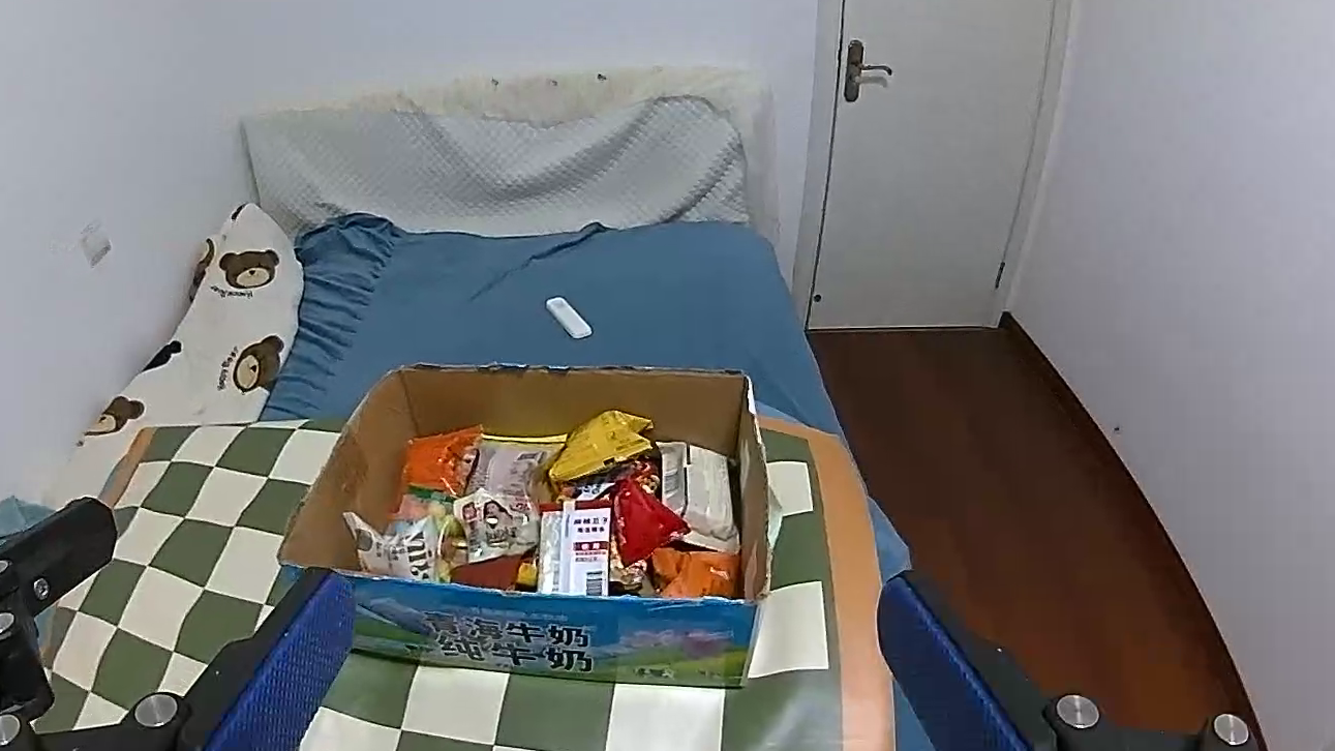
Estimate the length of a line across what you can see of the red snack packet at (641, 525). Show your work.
Actual size ≈ 5.8 cm
Endpoints: (615, 486), (657, 548)
Size in pixels = sqrt((657 - 615)^2 + (548 - 486)^2) = 75 px
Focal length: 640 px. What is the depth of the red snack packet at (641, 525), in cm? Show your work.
Depth = focal length * actual size / size in pixels = 640 * 5.8 / 75 = 49.5 cm
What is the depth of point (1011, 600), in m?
1.248
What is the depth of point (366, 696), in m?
0.424
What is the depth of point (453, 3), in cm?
144.3
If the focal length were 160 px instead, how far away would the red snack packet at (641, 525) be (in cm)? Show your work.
Depth = focal length * actual size / size in pixels = 160 * 5.8 / 75 = 12.4 cm
